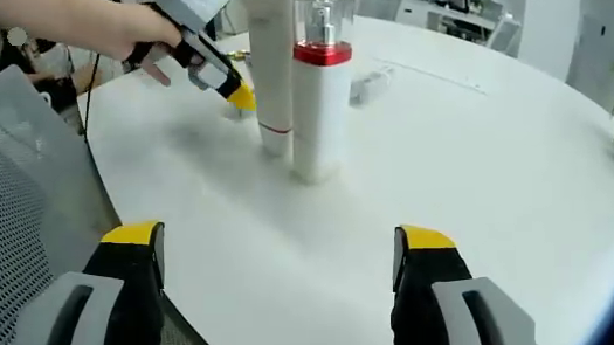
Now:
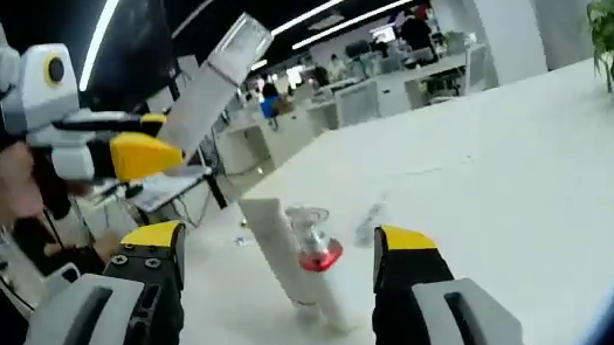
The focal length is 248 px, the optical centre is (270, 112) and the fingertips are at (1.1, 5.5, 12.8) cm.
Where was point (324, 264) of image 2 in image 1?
[327, 56]
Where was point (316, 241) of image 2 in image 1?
[325, 29]
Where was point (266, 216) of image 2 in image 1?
out of view
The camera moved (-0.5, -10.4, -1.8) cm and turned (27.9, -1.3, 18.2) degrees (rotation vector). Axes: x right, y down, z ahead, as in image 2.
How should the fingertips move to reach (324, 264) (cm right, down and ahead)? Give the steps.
Same point in image 1: (327, 56)
Lens distortion: too large to triangulate
Depth ~ 18.9 cm
Right of the camera ~ 4.9 cm
Down from the camera ~ 13.7 cm
Offset = (right, down, depth) - fingertips = (4.9, 13.7, 18.9) - (1.1, 5.5, 12.8) = (3.8, 8.2, 6.1) cm
Would the fingertips close on that exact spot? no
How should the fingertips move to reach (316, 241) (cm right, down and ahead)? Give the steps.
Same point in image 1: (325, 29)
Lens distortion: too large to triangulate
Depth ~ 19.8 cm
Right of the camera ~ 4.1 cm
Down from the camera ~ 11.6 cm
Offset = (right, down, depth) - fingertips = (4.1, 11.6, 19.8) - (1.1, 5.5, 12.8) = (3.0, 6.1, 7.0) cm
Would the fingertips close on that exact spot? no
